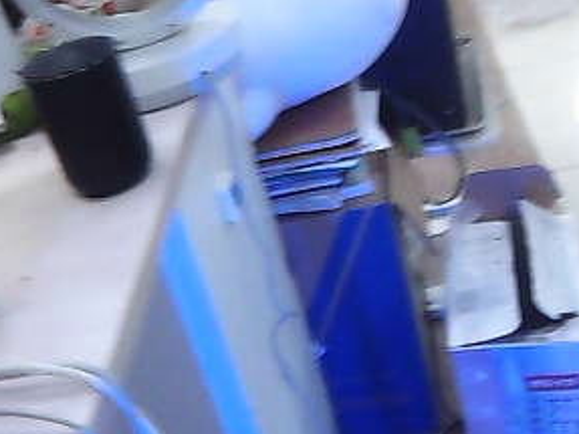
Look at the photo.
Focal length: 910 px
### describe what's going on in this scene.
it's a blurry, tilted view of a cluttered workspace with a pale divider running through it. a black cylinder stands on the light surface to the left, and a stack of flat items sits above something bright blue on the other side. there are also some thin cables and what look like papers off to the right.

### Quick check: how far is the surface at (x=249, y=194) from the point seen at (x=535, y=408)? In inches, please. Leave out the unit.
16.9

### depth of the surface at (x=398, y=338)
In inches, please. Leave out the unit.
57.6

### Need the closer of the surface at (x=396, y=154) and the surface at (x=176, y=27) to the camera.
surface at (x=176, y=27)

### How much greater is the camera distance to the surface at (x=404, y=394) than to the surface at (x=249, y=194)? In inches, please. Leave out the unit.
14.0

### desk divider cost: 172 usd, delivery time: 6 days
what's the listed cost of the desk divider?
the desk divider's listed cost is 172 usd.

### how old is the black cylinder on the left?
i can't tell its age from a photo.

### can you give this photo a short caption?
blurry view of a cluttered desk

